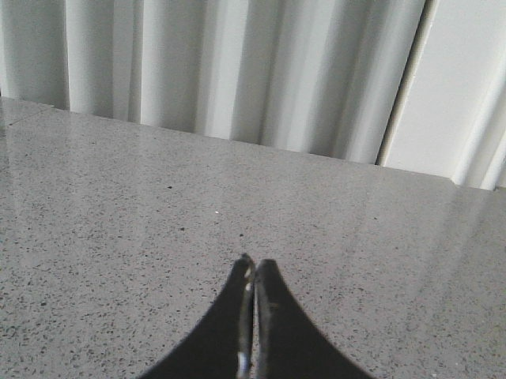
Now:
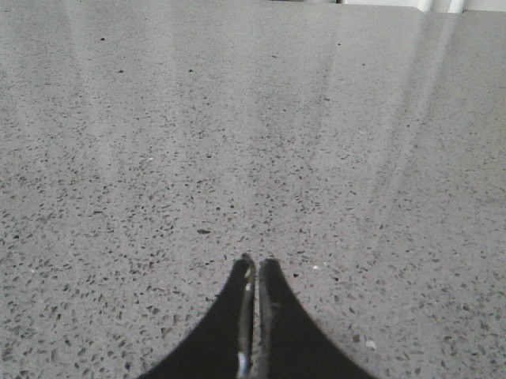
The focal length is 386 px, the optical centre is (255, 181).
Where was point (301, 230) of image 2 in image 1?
out of view
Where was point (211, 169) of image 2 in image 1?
hidden
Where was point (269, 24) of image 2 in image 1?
[313, 185]
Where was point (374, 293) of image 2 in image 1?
out of view
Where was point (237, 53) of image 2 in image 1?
[282, 217]
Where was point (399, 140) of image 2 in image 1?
[426, 354]
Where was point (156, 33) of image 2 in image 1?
[215, 185]
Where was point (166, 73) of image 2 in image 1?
[219, 236]
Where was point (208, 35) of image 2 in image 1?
[258, 192]
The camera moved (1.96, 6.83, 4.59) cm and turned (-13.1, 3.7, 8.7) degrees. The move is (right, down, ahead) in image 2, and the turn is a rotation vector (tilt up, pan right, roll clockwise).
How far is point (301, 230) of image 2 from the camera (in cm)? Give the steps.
Match in image 1: out of view, so can't triangulate
Depth by eye ≈ 19.3 cm
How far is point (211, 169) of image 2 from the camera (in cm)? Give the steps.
Match in image 1: hidden, so can't triangulate
Depth by eye ≈ 23.2 cm
